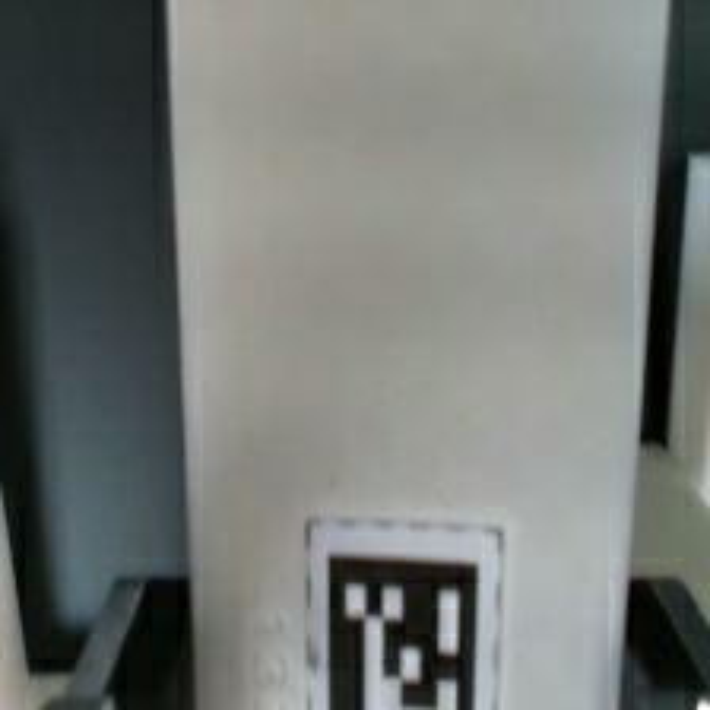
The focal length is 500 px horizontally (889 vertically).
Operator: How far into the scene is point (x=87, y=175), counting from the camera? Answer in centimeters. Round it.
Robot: around 24 cm
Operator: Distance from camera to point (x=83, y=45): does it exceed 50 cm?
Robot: no
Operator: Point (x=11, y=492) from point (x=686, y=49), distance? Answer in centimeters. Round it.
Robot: around 36 cm
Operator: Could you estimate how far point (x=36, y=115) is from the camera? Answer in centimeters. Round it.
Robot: around 24 cm
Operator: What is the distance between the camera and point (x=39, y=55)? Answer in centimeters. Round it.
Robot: around 23 cm
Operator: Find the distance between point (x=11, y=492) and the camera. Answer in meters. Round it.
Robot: around 0.27 m
